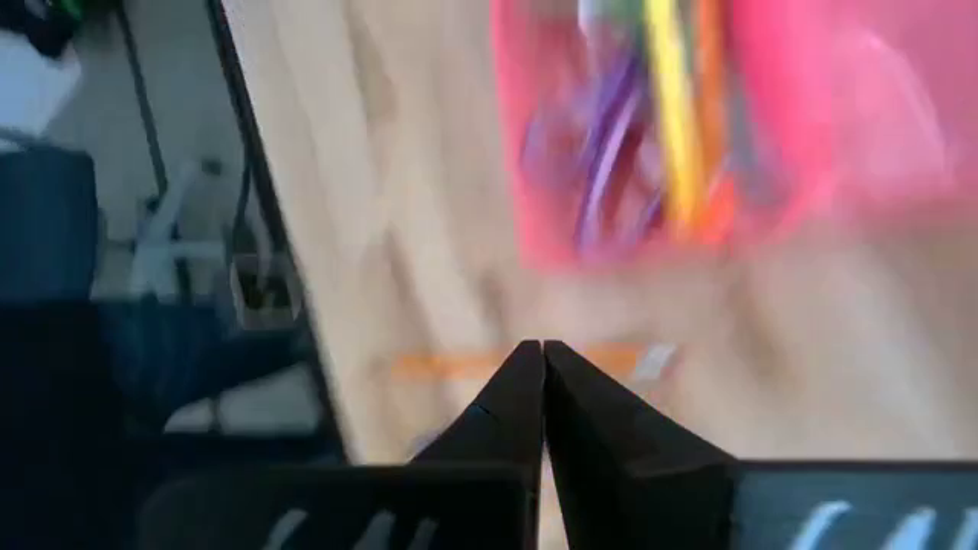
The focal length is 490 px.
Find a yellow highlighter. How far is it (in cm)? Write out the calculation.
Position in the image: (667, 48)
Edges: (658, 119), (695, 114)
Size in pixels = √((695 - 658)² + (119 - 114)²) = 37 px
Real size ≈ 1.7 cm
Depth = focal length · real size / size in pixels = 490 · 1.7 / 37 = 22.5 cm
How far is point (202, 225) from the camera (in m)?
1.789
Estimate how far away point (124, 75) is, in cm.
220.9
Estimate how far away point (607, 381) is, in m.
0.082
